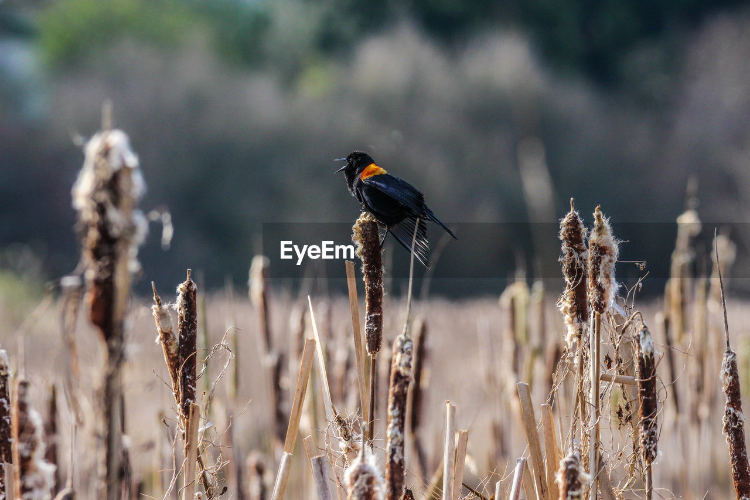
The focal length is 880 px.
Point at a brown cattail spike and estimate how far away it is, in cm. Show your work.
Position in the image: (187, 342)
Edges: (185, 418), (188, 269)
Apparent size = sqrt((188 - 185)^2 + (418 - 269)^2) = 149 px
Physical size ≈ 16.2 cm
Depth = focal length * physical size / apparent size = 880 * 16.2 / 149 = 95.7 cm
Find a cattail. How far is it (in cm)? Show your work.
Position in the image: (599, 308)
Edges: (592, 499), (600, 208)
Apparent size = sqrt((600 - 592)^2 + (499 - 208)^2) = 291 px
Physical size ≈ 32.6 cm
Depth = focal length * physical size / apparent size = 880 * 32.6 / 291 = 98.6 cm
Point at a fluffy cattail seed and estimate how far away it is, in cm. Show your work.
Position in the image: (573, 275)
Edges: (570, 198), (573, 339)
Apparent size = sqrt((573 - 570)^2 + (339 - 198)^2) = 141 px
Physical size ≈ 16.6 cm
Depth = focal length * physical size / apparent size = 880 * 16.6 / 141 = 103.6 cm
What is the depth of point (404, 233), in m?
1.347
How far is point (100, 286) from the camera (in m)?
0.721
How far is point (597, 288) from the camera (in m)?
0.986
